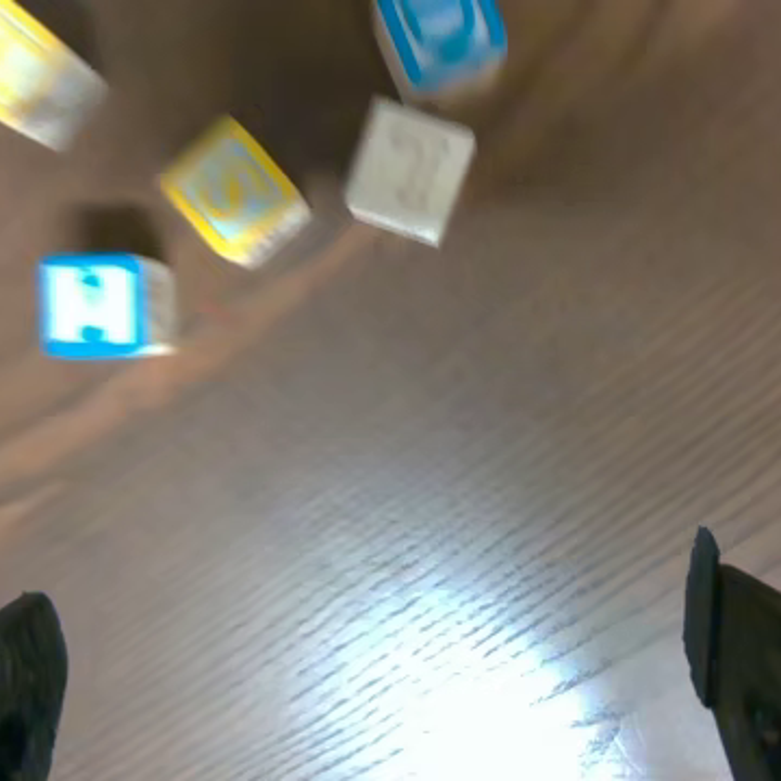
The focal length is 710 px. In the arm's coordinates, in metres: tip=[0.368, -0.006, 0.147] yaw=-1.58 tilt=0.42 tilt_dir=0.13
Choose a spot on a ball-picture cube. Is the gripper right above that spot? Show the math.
Ball-picture cube: pixel (105, 291)
Spot straight below the gripper: (391, 485)
Gap right in the picture ≈ -0.085 m
Gap up in the picture ≈ 0.061 m
Picture right, in the arm's axes = (cos(yaw), sin(yaw)) = (cos(-1.58), sin(-1.58)) = (-0.009, -1.000)
Picture up, in the arm's axes = (-sin(yaw), cos(yaw)) = (1.000, -0.009)
Move = gap right × picture right + gap up × picture up = -0.085 × (-0.009, -1.000) + 0.061 × (1.000, -0.009) = (0.062, 0.084) m
Goal = tip + move = (0.368, -0.006) + (0.062, 0.084) = (0.430, 0.078) m
Distance to move = √(0.062² + 0.084²) = 0.104 m
Lined up (within 0.02 m)? 0.104 ≥ 0.02, so no
